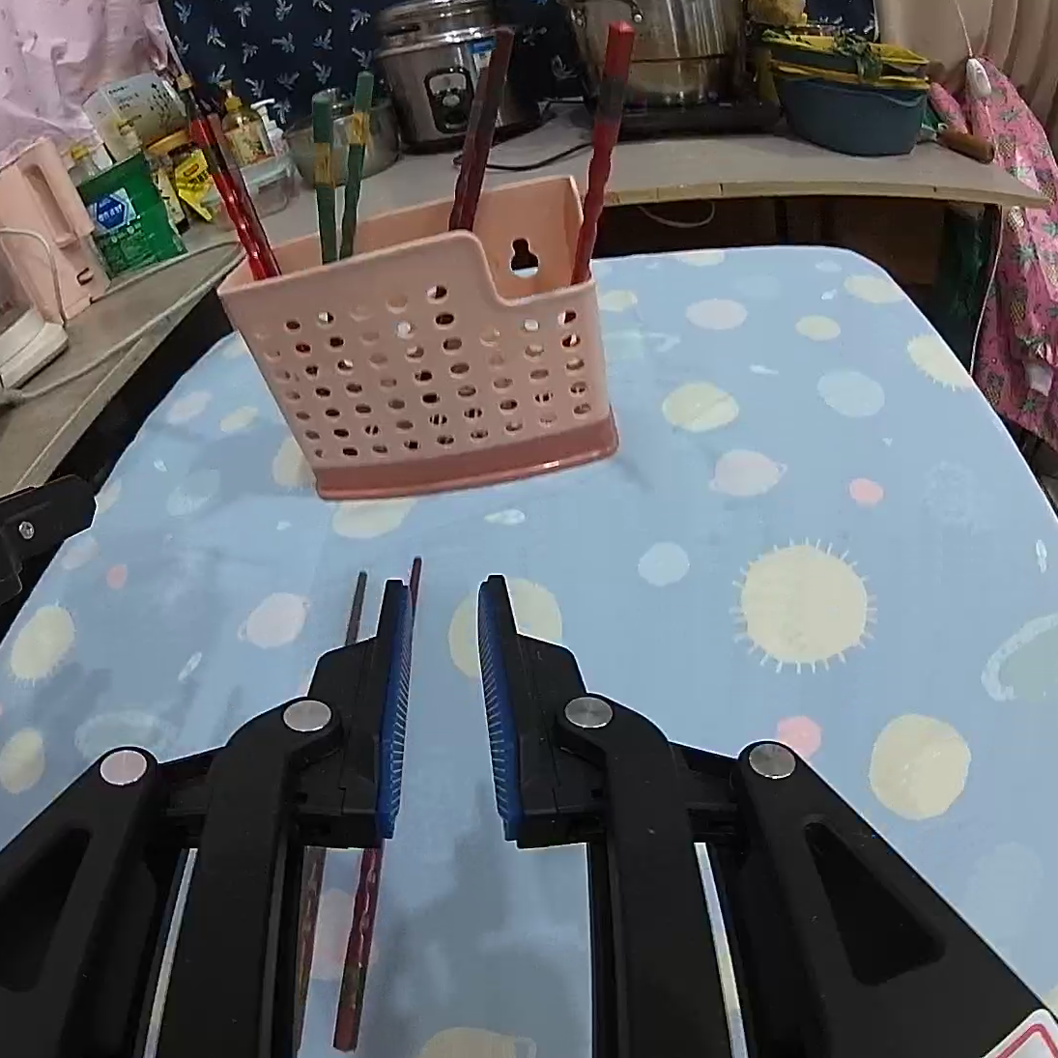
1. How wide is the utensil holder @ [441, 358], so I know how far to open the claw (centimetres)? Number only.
18
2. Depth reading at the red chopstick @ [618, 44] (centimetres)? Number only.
16
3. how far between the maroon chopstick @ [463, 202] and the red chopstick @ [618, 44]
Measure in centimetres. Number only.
14
